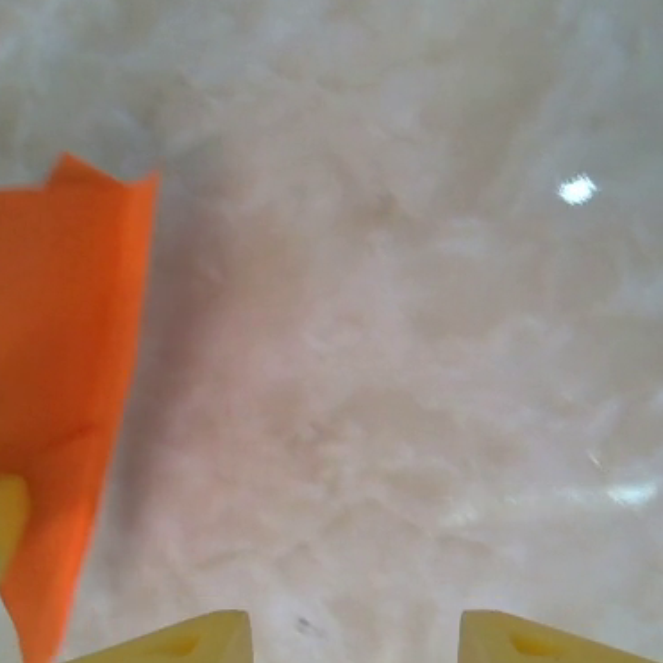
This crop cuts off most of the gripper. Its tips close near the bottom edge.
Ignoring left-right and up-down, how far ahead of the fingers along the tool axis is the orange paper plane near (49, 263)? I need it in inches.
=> About 6.9 inches
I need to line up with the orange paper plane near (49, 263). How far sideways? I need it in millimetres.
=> Left: 109 millimetres
